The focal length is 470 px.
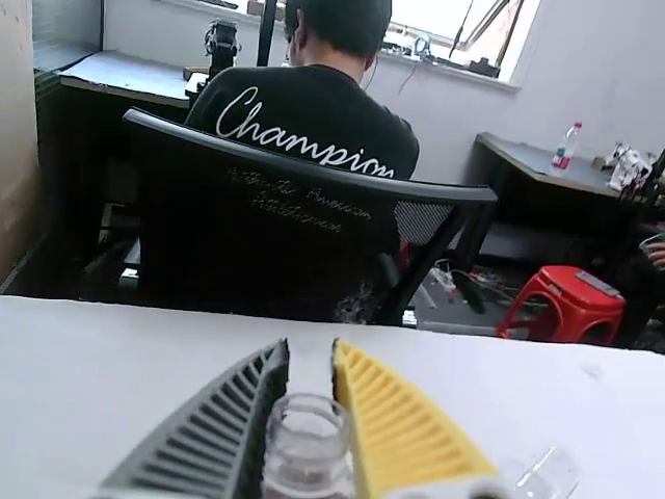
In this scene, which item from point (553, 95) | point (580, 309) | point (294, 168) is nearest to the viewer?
point (294, 168)

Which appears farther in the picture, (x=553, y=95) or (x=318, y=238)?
(x=553, y=95)

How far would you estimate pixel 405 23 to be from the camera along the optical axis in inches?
83.13

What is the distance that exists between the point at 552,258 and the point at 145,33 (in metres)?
2.180

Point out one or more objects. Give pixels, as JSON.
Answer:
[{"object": "open-necked bottle", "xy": [303, 448]}]

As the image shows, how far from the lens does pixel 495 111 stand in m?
2.255

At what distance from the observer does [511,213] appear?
2303 mm

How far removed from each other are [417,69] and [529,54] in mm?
527

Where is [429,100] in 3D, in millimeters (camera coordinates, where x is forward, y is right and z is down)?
(2181, 489, -670)

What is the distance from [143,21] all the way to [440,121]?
1.341 m

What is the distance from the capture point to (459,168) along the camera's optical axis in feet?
7.813

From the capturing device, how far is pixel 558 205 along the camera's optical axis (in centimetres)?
230.6

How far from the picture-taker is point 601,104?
230.3 cm

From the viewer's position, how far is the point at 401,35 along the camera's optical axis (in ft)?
6.974

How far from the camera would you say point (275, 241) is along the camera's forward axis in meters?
0.620

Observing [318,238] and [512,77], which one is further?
[512,77]

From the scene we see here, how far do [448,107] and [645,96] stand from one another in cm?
99.8

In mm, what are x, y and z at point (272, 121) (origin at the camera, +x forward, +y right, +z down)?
(673, -72, -177)
